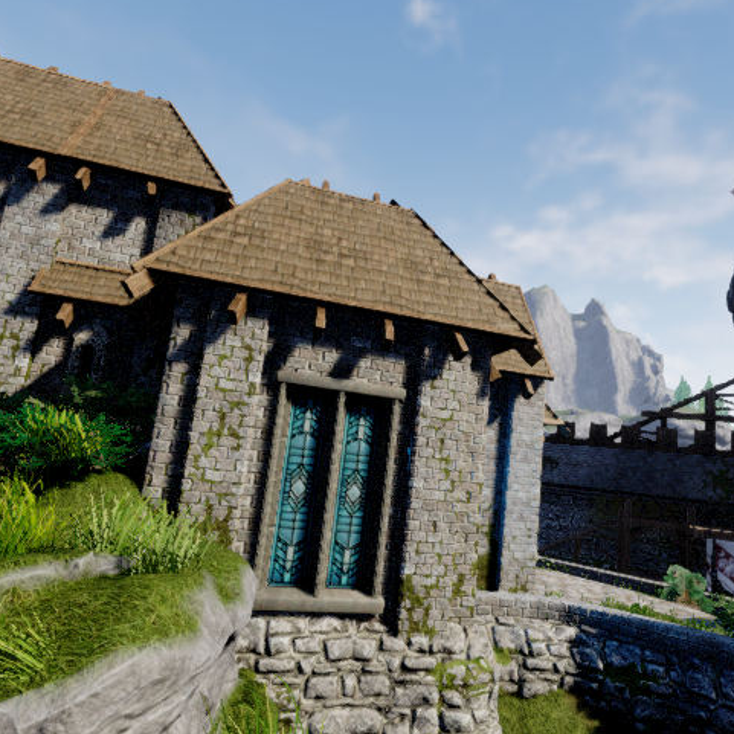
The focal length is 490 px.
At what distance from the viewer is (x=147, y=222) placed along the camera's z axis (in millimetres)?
11490

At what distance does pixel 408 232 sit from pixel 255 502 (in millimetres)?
6471

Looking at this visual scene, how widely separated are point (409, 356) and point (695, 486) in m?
27.2

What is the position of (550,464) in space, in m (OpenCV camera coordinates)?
(12.13, 6.47, 31.60)

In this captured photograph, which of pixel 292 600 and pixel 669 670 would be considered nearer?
pixel 292 600

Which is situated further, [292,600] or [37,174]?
[37,174]

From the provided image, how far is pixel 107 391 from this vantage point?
9302mm

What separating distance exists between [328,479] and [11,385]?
6929mm

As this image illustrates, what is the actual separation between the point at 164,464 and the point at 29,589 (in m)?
3.96

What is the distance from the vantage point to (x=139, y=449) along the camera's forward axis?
8349 mm

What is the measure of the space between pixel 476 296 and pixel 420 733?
308 inches

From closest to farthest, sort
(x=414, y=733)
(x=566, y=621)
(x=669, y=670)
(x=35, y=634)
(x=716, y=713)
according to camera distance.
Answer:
1. (x=35, y=634)
2. (x=414, y=733)
3. (x=716, y=713)
4. (x=669, y=670)
5. (x=566, y=621)

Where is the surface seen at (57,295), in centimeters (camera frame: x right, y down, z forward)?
(-631, -145, 1030)

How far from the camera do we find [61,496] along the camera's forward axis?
7.32 m

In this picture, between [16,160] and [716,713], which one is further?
[16,160]

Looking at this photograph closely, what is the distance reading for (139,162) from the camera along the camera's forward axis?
11345 mm

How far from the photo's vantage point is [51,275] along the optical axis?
10.6 meters

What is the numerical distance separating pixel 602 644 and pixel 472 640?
3.26 meters

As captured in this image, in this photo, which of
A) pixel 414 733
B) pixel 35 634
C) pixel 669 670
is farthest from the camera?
pixel 669 670

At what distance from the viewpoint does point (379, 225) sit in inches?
423

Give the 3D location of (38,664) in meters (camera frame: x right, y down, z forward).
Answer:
(-2.16, 1.97, 3.25)

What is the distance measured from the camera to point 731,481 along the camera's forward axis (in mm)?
27077

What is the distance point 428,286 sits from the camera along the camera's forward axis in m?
9.65
